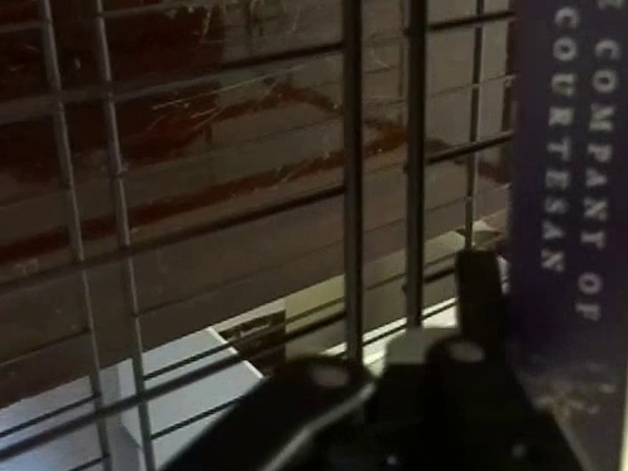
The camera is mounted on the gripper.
Is pixel <263, 195> or is pixel <156, 24> the farther one from the camera? Reply in plain English. Answer: Pixel <263, 195> is deeper.
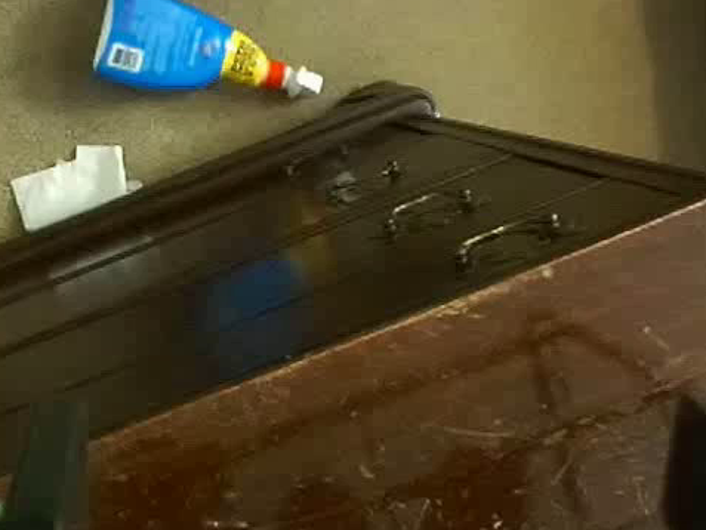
Is pixel <428, 184> or is pixel <145, 153> the farther one from the camera? Reply in plain English. Answer: Pixel <145, 153> is deeper.
